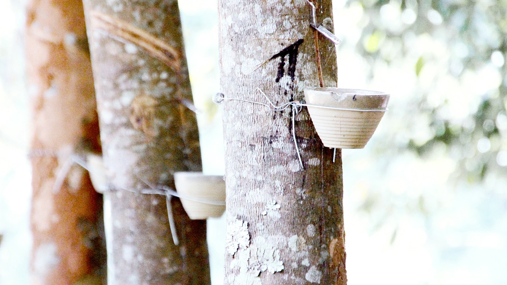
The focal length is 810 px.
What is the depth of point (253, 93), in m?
1.16
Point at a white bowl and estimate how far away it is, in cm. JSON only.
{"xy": [345, 114], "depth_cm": 111.6}
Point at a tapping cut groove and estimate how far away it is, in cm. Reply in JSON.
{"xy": [136, 38], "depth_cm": 171.4}
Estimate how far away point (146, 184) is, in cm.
170.0
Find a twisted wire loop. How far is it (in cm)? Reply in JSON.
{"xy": [294, 112], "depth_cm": 115.6}
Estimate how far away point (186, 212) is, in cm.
171.5
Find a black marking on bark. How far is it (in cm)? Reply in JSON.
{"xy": [291, 60], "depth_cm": 116.0}
